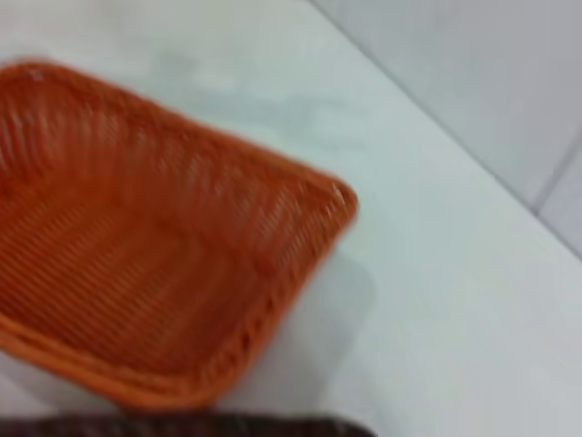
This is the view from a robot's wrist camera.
is the spot at 317,234 nearer to camera compared to the spot at 353,288
a. No b. Yes
Answer: b.
is the spot at 451,31 nearer to camera compared to the spot at 552,176
a. Yes b. No
Answer: b.
is the orange basket at 155,237 nearer to camera compared to the spot at 389,177
a. Yes b. No
Answer: a.
is the spot at 205,147 nearer to camera compared to the spot at 281,302
a. No b. Yes
Answer: a.
How far off is the spot at 353,288 from the orange basket at 155,237?
a. 0.29 meters b. 0.08 meters c. 0.15 meters
Answer: c.
What's the spatial distance between the spot at 389,177 and the spot at 451,31?
a. 0.24 meters b. 0.34 meters c. 0.48 meters d. 0.17 meters
Answer: d.
